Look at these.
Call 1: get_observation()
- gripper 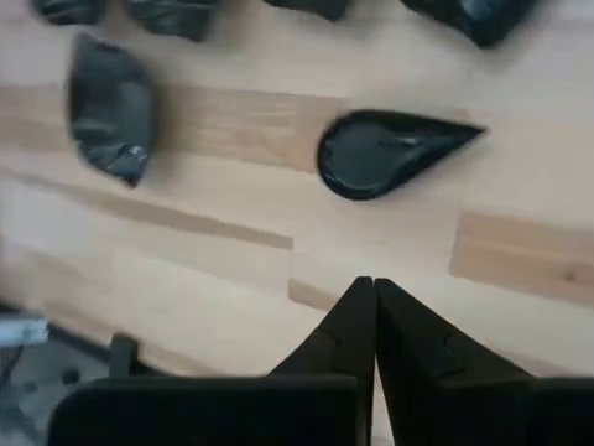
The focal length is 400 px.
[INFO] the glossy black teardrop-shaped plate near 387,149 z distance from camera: 224 mm
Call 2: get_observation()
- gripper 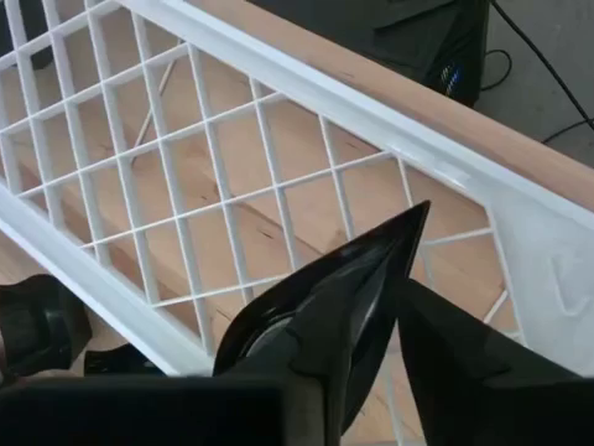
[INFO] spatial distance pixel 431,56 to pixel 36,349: 628 mm
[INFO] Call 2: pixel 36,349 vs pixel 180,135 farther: pixel 36,349
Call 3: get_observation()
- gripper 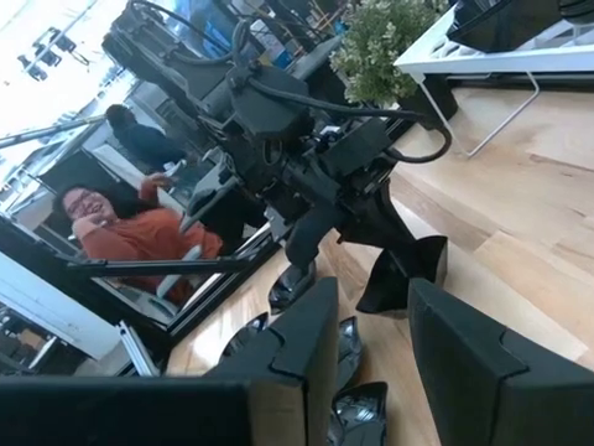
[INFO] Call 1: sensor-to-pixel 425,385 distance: 62 mm
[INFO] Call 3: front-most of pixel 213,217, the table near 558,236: the table near 558,236
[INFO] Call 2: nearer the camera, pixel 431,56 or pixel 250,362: pixel 250,362
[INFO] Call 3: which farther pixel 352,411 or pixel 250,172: pixel 250,172
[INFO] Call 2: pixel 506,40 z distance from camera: 1000 mm
